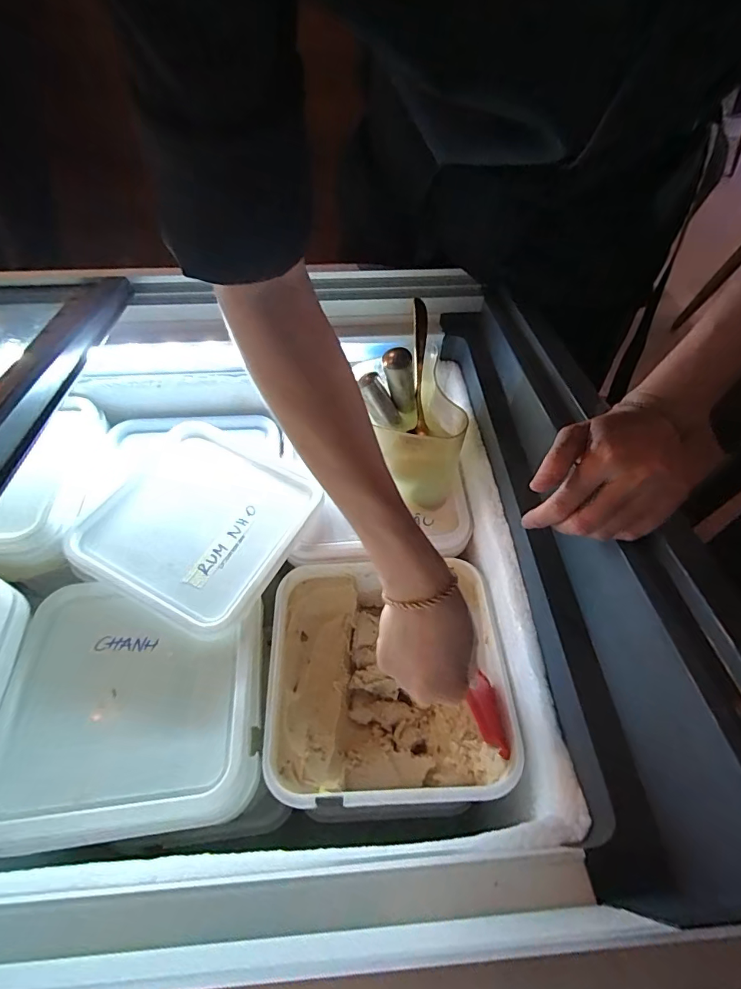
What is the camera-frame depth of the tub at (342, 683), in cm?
49.5
